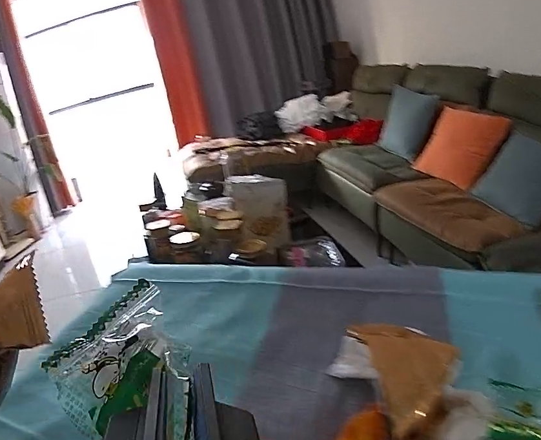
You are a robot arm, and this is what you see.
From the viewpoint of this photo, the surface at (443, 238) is 1.28 meters away.
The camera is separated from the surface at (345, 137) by 2.61 meters.
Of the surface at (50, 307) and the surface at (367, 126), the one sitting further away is the surface at (367, 126).
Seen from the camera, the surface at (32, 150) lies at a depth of 3.18 meters.
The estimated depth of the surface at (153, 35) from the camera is 3.30 meters.
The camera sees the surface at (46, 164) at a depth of 3.29 meters.
